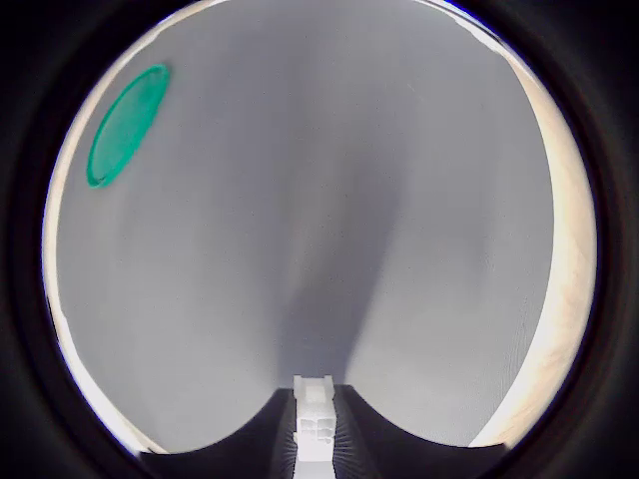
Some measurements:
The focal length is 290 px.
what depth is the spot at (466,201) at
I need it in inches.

3.2

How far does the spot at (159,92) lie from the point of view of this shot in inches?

3.4

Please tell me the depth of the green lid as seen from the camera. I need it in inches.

3.5

